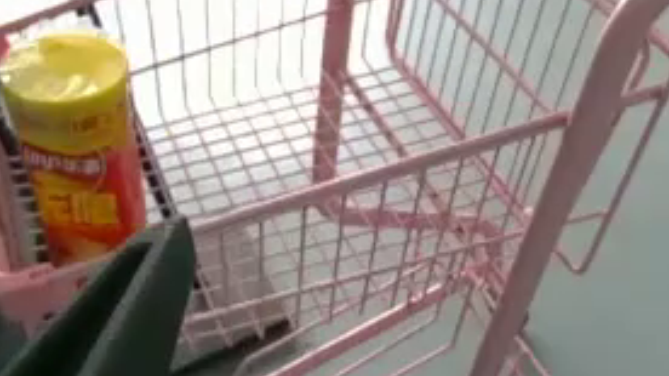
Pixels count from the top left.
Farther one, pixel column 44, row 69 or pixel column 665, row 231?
Pixel column 665, row 231.
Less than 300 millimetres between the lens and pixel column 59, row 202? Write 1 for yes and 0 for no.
0
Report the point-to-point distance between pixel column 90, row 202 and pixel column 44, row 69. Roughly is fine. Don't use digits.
Eighty-three millimetres.
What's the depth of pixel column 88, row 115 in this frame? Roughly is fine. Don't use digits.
Four hundred seventy-seven millimetres.
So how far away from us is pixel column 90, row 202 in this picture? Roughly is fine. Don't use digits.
Five hundred fourteen millimetres.
